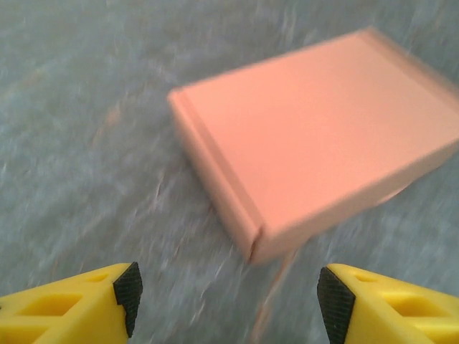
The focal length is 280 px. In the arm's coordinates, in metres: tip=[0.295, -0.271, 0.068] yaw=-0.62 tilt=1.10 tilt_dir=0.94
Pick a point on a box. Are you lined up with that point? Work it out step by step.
Box: at (300, 139)
Where the gripper would land if it went straight down: (229, 312)
Error right in the image ≈ 0.035 m
Error up in the image ≈ 0.069 m
Image right, in the arm's axes = (cos(yaw), sin(yaw)) = (cos(-0.62), sin(-0.62)) = (0.814, -0.581)
Image up, in the arm's axes = (-sin(yaw), cos(yaw)) = (0.581, 0.814)
Move = error right × image right + error up × image up = 0.035 × (0.814, -0.581) + 0.069 × (0.581, 0.814) = (0.069, 0.036) m
Goal = tip + move = (0.295, -0.271) + (0.069, 0.036) = (0.364, -0.235) m
Length of the move = √(0.069² + 0.036²) = 0.078 m
Lined up (within 0.02 m)? 0.078 ≥ 0.02, so no
